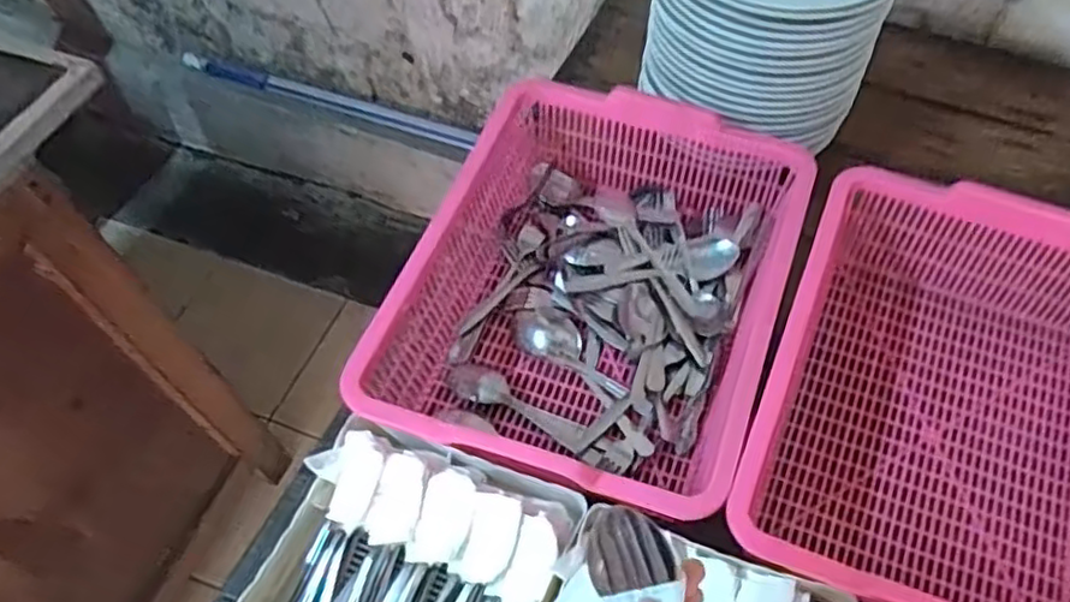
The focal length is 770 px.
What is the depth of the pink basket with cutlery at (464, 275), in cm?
71.3
